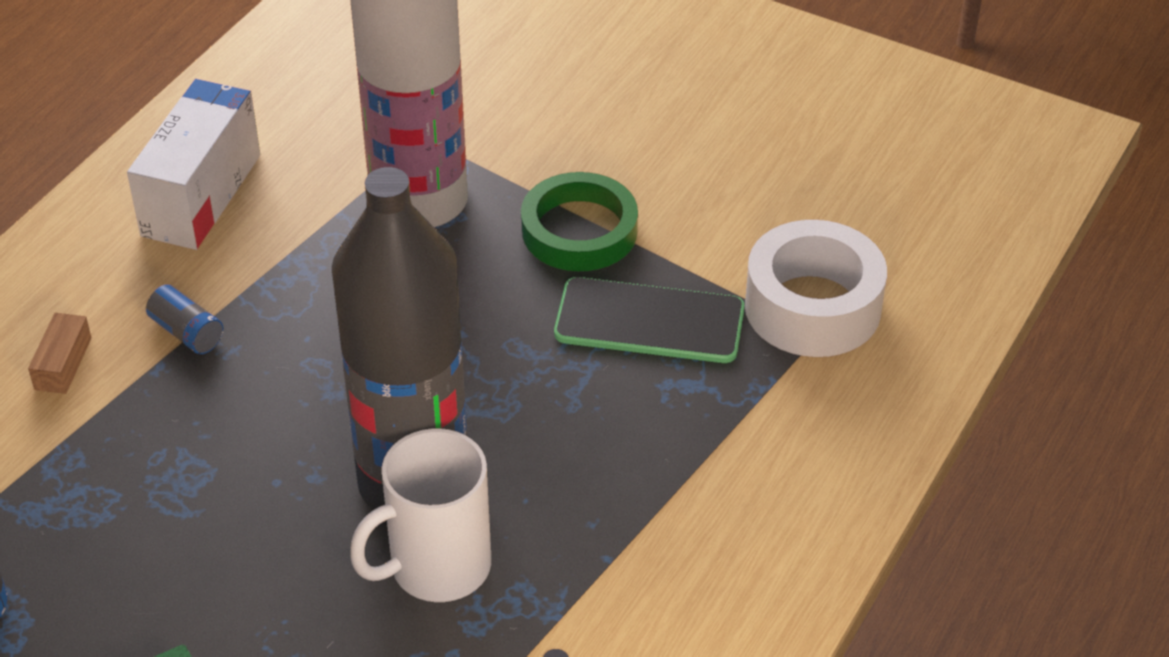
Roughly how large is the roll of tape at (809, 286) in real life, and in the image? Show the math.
Real size ~ 11.2 cm
Endpoints: (747, 280), (883, 295)
Size in pixels = sqrt((883 - 747)**2 + (295 - 280)**2) = 137 px
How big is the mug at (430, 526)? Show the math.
Real size ~ 12.7 cm
Endpoints: (407, 591), (464, 435)
Size in pixels = sqrt((464 - 407)**2 + (591 - 435)**2) = 166 px
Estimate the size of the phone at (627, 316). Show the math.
Real size ~ 15.3 cm
Endpoints: (559, 308), (740, 330)
Size in pixels = sqrt((740 - 559)**2 + (330 - 308)**2) = 182 px
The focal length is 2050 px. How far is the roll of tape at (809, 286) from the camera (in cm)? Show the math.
Distance from the camera = focal length * real size / size in pixels = 2050 * 11.2 / 137 = 167.6 cm
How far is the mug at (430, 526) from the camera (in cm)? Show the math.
Distance from the camera = focal length * real size / size in pixels = 2050 * 12.7 / 166 = 156.8 cm
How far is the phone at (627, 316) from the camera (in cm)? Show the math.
Distance from the camera = focal length * real size / size in pixels = 2050 * 15.3 / 182 = 172.3 cm
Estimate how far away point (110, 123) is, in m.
3.11
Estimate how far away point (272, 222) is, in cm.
181.7
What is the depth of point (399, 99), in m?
1.70
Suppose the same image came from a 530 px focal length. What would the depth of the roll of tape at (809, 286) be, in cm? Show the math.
Distance from the camera = focal length * real size / size in pixels = 530 * 11.2 / 137 = 43.3 cm
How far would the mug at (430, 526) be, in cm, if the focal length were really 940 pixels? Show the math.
Distance from the camera = focal length * real size / size in pixels = 940 * 12.7 / 166 = 71.9 cm
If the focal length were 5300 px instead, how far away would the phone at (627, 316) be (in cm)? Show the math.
Distance from the camera = focal length * real size / size in pixels = 5300 * 15.3 / 182 = 445.5 cm
